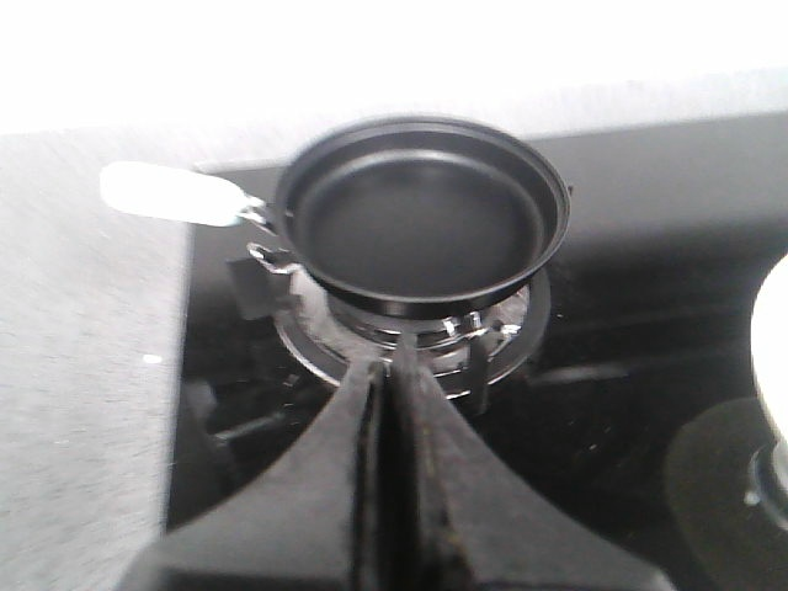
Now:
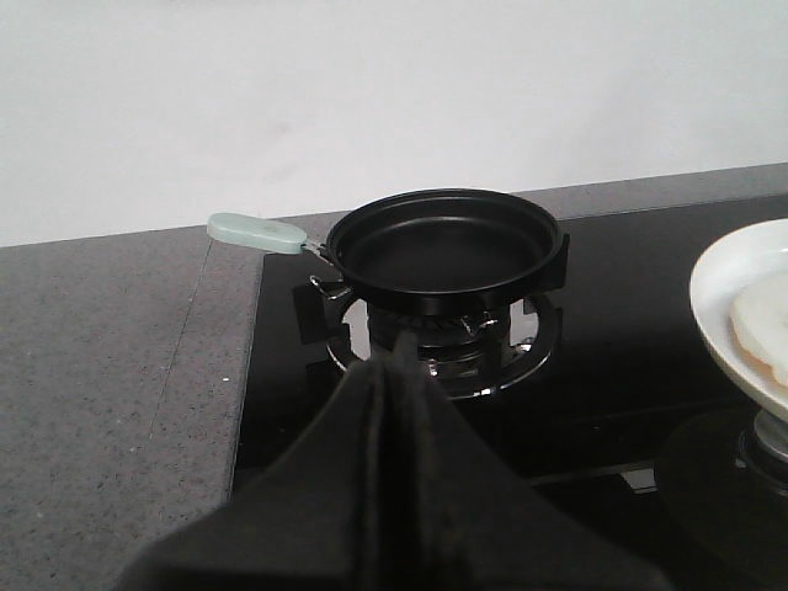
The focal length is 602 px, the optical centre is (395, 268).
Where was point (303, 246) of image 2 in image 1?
[241, 215]
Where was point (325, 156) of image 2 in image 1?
[271, 38]
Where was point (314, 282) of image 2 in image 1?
[255, 254]
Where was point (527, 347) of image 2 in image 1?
[515, 330]
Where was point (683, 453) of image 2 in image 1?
[690, 482]
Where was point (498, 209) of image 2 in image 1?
[489, 150]
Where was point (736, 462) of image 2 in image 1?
[748, 496]
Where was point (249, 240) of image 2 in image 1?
[164, 211]
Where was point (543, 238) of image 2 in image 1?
[546, 200]
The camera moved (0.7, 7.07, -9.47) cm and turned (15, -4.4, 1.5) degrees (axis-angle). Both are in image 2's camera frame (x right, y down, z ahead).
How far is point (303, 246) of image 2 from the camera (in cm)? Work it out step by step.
Same point in image 1: (241, 215)
Lens distortion: small
Without the rotation = (241, 215) rotated by (-15, 4.4, -1.5) degrees = (289, 377)
Shift in y = 377 - 246 = 131 px
Pixels from centre = 377 - 268 = 109 px
Depth = (focal length * move down - pixels from centre * move ahead) / shift = (602 * 7.07 - 109 * (-9.47)) / 131 = (4256.14 - (-1032.23)) / 131 = 5288.37 / 131 = 40.4 cm
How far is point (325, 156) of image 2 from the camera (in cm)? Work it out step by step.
Same point in image 1: (271, 38)
Lens distortion: small
Without the rotation = (271, 38) rotated by (-15, 4.4, -1.5) degrees = (321, 210)
Shift in y = 210 - 156 = 54 px
Pixels from centre = 210 - 268 = -58 px
Depth = (focal length * move down - pixels from centre * move ahead) / shift = (602 * 7.07 - (-58) * (-9.47)) / 54 = (4256.14 - 549.26) / 54 = 3706.88 / 54 = 68.6 cm
